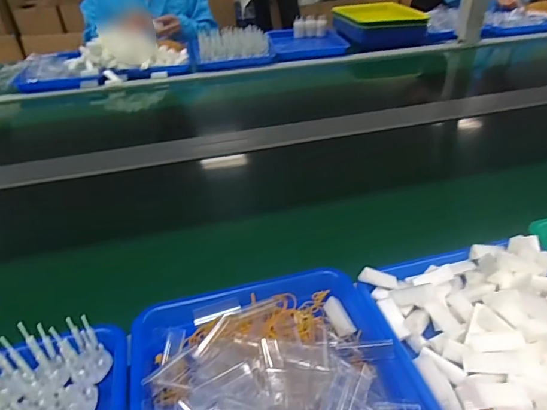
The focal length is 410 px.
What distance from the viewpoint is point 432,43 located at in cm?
149.4

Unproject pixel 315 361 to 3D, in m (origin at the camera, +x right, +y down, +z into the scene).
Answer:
(0.037, 0.139, 0.359)

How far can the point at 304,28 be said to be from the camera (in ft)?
5.059

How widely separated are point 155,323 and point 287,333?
146 mm

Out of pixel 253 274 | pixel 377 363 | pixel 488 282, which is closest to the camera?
pixel 377 363

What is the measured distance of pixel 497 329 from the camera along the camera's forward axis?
40.6 cm

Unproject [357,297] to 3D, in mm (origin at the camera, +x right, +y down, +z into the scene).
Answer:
(95, 105, 459)

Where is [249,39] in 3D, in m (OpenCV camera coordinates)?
(-0.081, -0.570, 1.394)

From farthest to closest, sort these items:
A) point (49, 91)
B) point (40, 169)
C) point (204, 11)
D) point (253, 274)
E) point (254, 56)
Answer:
point (40, 169) > point (204, 11) > point (253, 274) > point (254, 56) > point (49, 91)

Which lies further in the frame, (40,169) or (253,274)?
(40,169)

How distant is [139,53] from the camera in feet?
4.160

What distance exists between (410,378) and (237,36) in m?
1.283

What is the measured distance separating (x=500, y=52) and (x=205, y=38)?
168.7cm

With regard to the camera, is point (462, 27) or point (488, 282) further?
point (462, 27)

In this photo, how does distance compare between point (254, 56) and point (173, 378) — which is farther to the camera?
point (254, 56)

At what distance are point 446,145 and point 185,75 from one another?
1123 millimetres

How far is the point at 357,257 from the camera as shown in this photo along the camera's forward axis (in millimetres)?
1354

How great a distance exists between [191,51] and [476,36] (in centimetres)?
98.0

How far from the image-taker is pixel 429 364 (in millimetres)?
391

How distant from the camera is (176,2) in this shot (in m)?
1.536

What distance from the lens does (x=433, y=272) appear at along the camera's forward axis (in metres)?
0.465

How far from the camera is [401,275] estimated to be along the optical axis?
0.493 meters

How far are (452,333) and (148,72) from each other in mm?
1103
